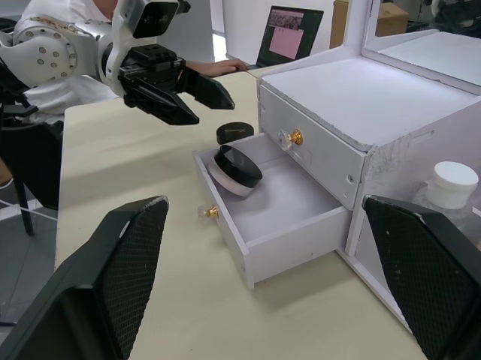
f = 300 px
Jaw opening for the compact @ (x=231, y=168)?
About 5.0 cm
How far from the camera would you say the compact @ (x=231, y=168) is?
About 28.0 cm
